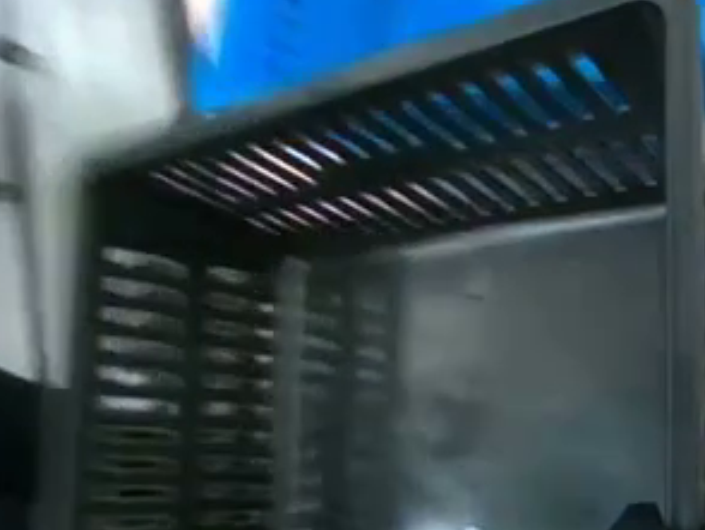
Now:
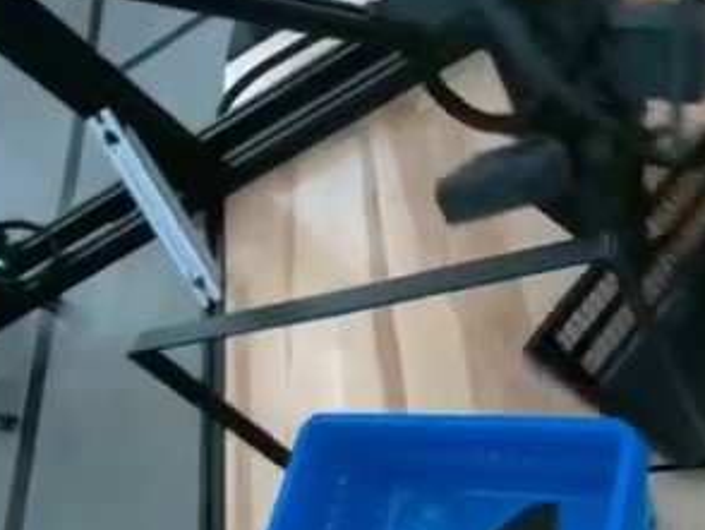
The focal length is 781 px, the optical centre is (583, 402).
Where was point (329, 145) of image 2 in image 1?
out of view
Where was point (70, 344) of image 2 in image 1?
[43, 96]
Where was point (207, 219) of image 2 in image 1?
out of view
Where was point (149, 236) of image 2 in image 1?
out of view
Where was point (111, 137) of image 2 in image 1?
out of view
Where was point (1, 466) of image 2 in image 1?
[6, 236]
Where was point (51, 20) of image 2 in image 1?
out of view
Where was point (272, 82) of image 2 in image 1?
out of view
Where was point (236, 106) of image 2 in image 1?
out of view
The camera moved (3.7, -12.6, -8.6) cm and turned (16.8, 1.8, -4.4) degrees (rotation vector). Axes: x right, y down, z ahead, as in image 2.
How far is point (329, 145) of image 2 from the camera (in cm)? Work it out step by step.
Same point in image 1: out of view, so can't triangulate
Depth by eye: about 62.5 cm
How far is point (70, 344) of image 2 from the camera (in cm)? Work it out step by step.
Same point in image 1: (43, 96)
Lens distortion: too large to triangulate
Depth by eye: about 212.8 cm
